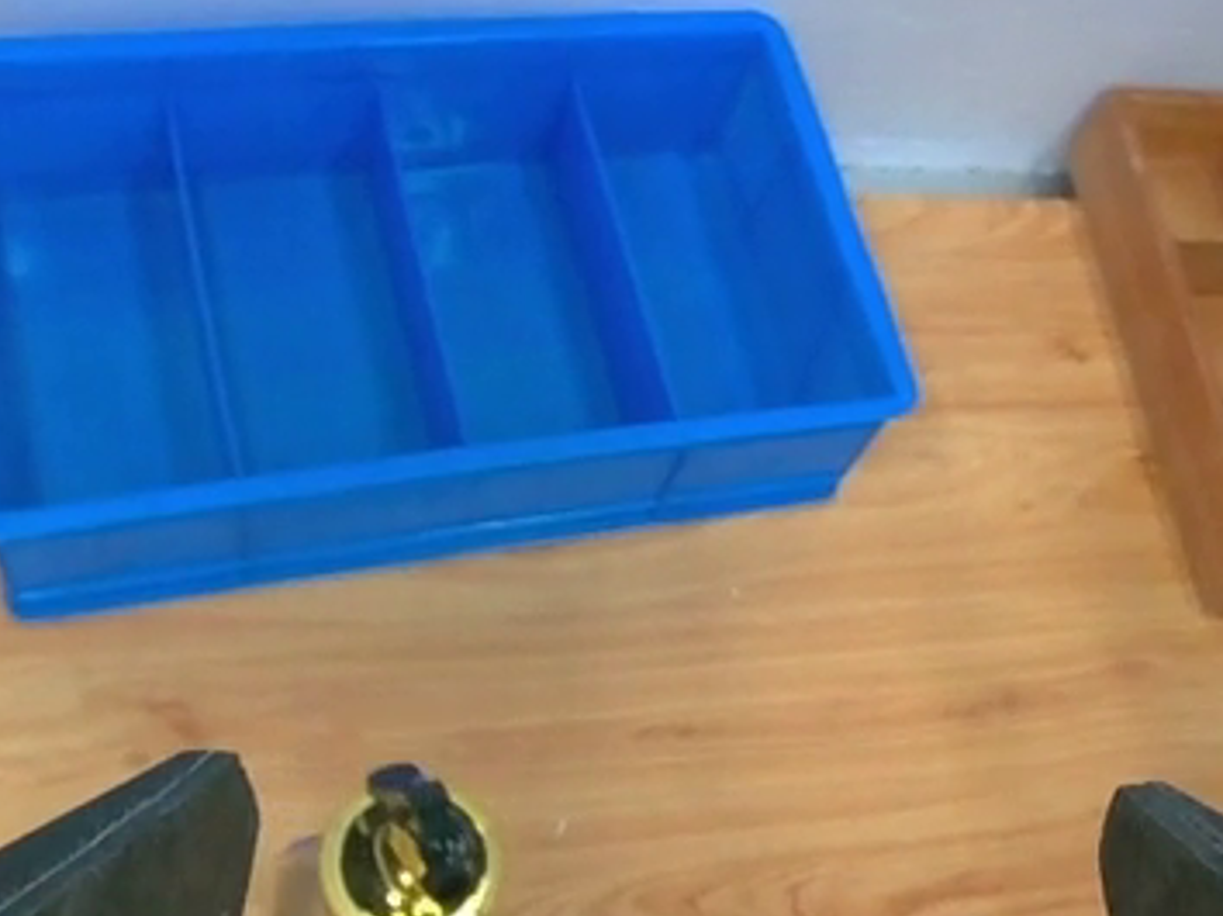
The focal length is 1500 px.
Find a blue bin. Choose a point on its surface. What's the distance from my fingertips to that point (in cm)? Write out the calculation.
Where the fingertips would meet: at (669, 796), depth ≈ 14.9 cm
Blue bin: at (399, 292), depth ≈ 62.4 cm
Ahead = object depth - fingertip depth = 62.4 - 14.9 = 47.5 cm
Right of the fingertips ≈ -11.5 cm
Down from the fingertips ≈ -15.1 cm
Straight-line distance = sqrt(ahead^2 + right^2 + down^2) = sqrt(47.5^2 + (-11.5)^2 + (-15.1)^2) = 51.2 cm
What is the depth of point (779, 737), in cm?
60.1
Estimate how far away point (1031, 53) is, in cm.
69.4
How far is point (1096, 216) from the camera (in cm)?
73.8
